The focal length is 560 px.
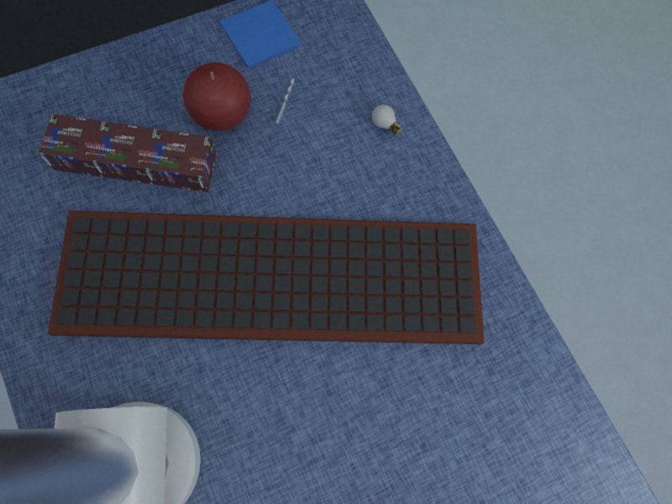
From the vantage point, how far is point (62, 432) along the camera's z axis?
13.73 inches

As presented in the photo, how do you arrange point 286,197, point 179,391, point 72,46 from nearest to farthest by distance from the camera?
point 179,391
point 286,197
point 72,46

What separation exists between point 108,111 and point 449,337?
17.87 inches

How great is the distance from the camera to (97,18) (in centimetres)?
93.7

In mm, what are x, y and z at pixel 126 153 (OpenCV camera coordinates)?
(-217, -102, 577)

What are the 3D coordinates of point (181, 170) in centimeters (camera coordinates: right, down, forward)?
(-16.0, -8.4, 57.5)

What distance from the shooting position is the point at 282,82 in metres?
0.661

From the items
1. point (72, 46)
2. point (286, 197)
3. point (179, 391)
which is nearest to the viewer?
point (179, 391)

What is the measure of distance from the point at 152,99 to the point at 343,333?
349mm

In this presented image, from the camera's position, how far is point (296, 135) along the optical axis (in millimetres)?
641

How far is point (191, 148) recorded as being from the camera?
0.584m

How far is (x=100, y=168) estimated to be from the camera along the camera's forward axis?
58.7cm

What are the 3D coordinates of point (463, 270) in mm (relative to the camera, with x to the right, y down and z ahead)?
(134, 19, 586)

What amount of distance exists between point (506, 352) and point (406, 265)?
13.7cm

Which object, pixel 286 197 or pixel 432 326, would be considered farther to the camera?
pixel 286 197

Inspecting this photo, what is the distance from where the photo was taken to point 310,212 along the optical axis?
613 mm

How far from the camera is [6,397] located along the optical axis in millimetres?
1373

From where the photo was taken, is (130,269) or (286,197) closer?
(130,269)

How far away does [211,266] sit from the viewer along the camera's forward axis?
0.570 meters

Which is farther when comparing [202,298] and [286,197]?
[286,197]

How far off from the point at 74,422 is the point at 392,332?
29.7 centimetres

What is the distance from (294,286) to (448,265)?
0.538 ft

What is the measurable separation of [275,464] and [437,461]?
0.157m
